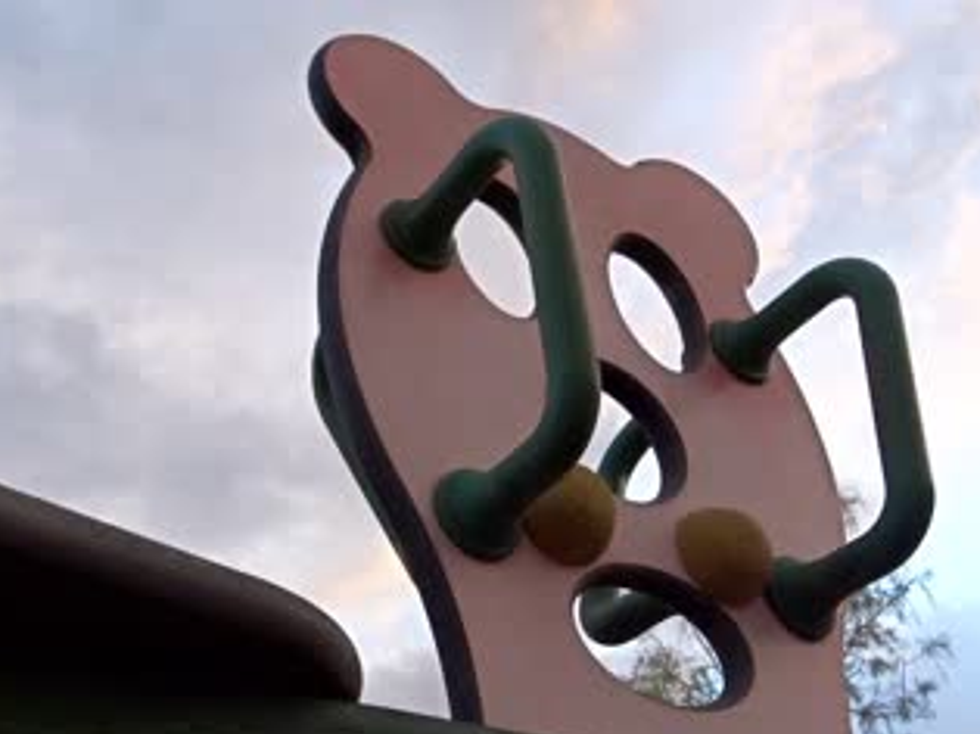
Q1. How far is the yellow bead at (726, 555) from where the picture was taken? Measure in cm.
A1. ~145.2cm.

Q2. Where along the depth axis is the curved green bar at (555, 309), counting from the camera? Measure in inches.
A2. ~50.1in.

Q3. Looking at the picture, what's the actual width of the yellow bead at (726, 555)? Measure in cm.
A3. ~4.5cm.

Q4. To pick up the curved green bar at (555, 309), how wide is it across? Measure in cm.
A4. ~9.0cm.

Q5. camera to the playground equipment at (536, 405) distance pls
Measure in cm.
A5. ~145.2cm.

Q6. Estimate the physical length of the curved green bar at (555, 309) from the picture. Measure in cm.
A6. ~20.3cm.

